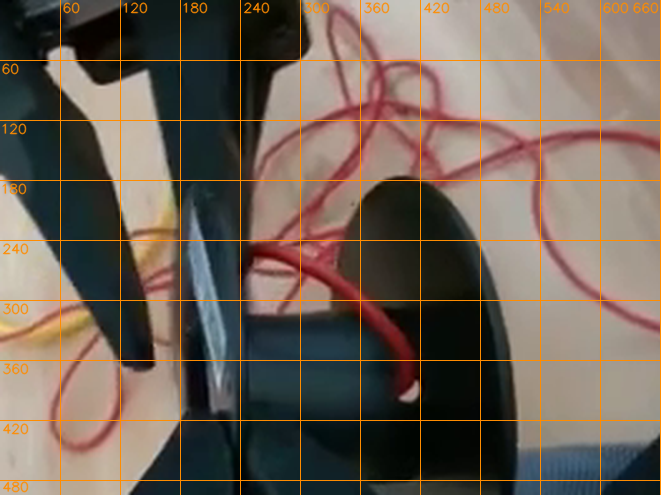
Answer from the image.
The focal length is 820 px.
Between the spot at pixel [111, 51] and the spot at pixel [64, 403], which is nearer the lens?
The spot at pixel [111, 51].
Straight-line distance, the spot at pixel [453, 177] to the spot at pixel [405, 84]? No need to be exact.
About 52 millimetres.
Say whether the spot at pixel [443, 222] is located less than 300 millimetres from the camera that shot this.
Yes.
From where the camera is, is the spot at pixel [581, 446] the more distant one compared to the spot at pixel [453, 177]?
No.
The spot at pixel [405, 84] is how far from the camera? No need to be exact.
About 314 millimetres.
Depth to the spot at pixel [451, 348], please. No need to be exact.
About 123 millimetres.
